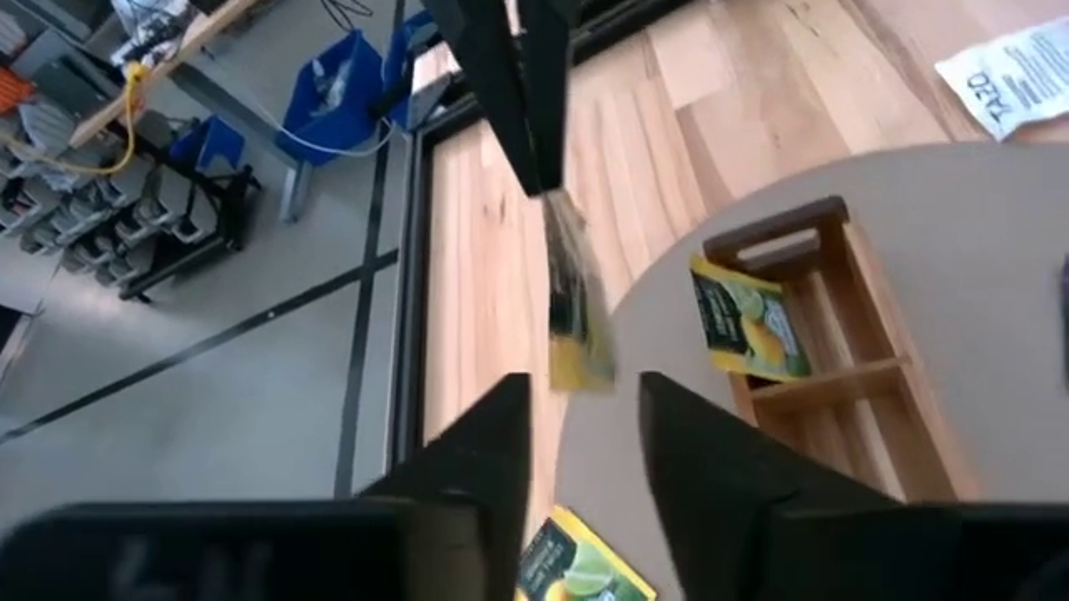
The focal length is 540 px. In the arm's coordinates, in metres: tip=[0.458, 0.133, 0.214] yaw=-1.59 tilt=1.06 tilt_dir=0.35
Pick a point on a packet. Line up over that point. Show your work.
Packet: pixel (572, 318)
Spot straight below the gripper: (803, 559)
Error right in the picture ≈ -0.001 m
Error up in the picture ≈ 0.018 m
Picture right, in the arm's axes = (cos(yaw), sin(yaw)) = (cos(-1.59), sin(-1.59)) = (-0.019, -1.000)
Picture up, in the arm's axes = (-sin(yaw), cos(yaw)) = (1.000, -0.019)
Move = error right * picture right + error up * picture up = -0.001 * (-0.019, -1.000) + 0.018 * (1.000, -0.019) = (0.018, 0.001) m
Goal = tip + move = (0.458, 0.133) + (0.018, 0.001) = (0.476, 0.134) m
Distance to move = sqrt(0.018^2 + 0.001^2) = 0.018 m
Lined up to begin with (within 0.02 m)? 0.018 < 0.02, so yes
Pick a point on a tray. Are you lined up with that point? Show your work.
Tray: pixel (835, 318)
Spot straight below the gripper: (803, 559)
Error right in the picture ≈ 0.048 m
Error up in the picture ≈ 0.113 m
Picture right, in the arm's axes = (cos(yaw), sin(yaw)) = (cos(-1.59), sin(-1.59)) = (-0.019, -1.000)
Picture up, in the arm's axes = (-sin(yaw), cos(yaw)) = (1.000, -0.019)
Move = error right * picture right + error up * picture up = 0.048 * (-0.019, -1.000) + 0.113 * (1.000, -0.019) = (0.112, -0.050) m
Goal = tip + move = (0.458, 0.133) + (0.112, -0.050) = (0.570, 0.083) m
Distance to move = sqrt(0.112^2 + (-0.050)^2) = 0.123 m
Lined up (within 0.02 m)? 0.123 >= 0.02, so no
